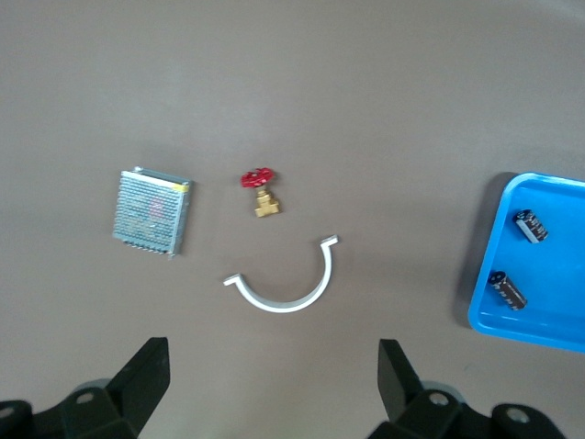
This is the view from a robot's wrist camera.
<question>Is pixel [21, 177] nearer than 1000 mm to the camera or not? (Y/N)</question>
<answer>Y.</answer>
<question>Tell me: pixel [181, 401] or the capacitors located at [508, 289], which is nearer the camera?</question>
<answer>capacitors located at [508, 289]</answer>
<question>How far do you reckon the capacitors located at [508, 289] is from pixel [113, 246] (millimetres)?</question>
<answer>656</answer>
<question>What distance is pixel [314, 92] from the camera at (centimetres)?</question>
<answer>54.8</answer>
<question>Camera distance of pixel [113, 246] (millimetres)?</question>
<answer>616</answer>
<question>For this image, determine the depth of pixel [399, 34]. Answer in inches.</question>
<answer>20.7</answer>
